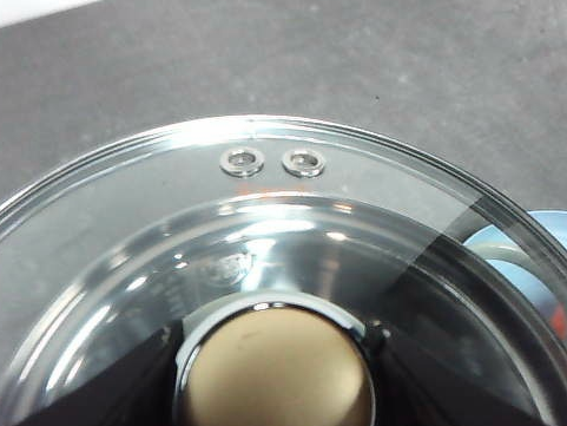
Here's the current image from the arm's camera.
Question: Which sits closer to the camera, the point at (549, 54) or the lid at (126, 240), in this frame?
Answer: The lid at (126, 240)

Question: Depth to the point at (555, 110), please.
Answer: Approximately 20.8 inches

Question: Let me know how far beyond the point at (172, 347) the point at (525, 161) sits along the viewing direction.
Answer: Approximately 14.7 inches

Question: For this image, determine the depth of the point at (70, 325).
Answer: Approximately 6.0 inches

Question: What depth would a depth sensor at the camera report for the point at (0, 210)?
Answer: Approximately 6.5 inches

